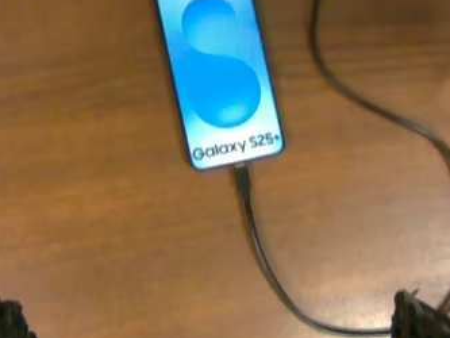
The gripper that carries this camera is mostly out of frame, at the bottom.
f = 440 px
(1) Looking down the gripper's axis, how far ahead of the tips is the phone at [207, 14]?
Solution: 29.3 cm
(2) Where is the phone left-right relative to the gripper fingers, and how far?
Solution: left 0.4 cm
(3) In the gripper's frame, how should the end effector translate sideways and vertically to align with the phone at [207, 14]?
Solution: left 0.4 cm and up 2.9 cm
